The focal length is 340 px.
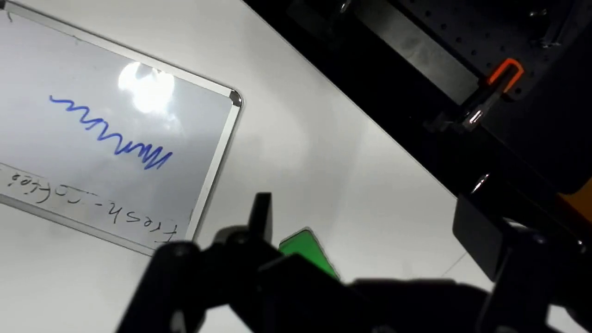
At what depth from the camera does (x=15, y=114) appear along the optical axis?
1.593 ft

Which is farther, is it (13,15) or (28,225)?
(28,225)

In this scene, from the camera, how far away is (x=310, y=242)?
516 millimetres

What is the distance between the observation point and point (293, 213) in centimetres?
51.8

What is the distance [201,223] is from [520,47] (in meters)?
0.493

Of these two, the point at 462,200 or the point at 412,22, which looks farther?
the point at 412,22

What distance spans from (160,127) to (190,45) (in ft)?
0.411

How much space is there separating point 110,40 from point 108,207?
24.0 centimetres

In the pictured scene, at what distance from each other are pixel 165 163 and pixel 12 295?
1.079 feet

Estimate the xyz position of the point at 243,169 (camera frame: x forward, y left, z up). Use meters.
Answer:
(0.505, 0.082, -0.002)

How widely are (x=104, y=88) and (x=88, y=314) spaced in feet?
1.169

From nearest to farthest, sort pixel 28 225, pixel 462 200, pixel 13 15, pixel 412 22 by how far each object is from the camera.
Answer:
pixel 462 200, pixel 412 22, pixel 13 15, pixel 28 225

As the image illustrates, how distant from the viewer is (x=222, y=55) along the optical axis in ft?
1.556

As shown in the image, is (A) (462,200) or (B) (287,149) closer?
(A) (462,200)

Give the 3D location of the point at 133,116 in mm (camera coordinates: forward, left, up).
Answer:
(488, 237, 74)

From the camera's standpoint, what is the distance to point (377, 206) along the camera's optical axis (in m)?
0.517

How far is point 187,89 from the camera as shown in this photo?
0.482 meters

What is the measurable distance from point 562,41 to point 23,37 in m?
0.696

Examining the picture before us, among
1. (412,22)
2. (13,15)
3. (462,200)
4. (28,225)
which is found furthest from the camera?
(28,225)

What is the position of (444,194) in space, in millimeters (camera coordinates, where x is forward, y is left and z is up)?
(513, -221, -40)

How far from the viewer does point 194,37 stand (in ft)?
1.541

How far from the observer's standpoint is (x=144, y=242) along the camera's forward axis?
0.517 metres

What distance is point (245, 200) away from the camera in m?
0.514
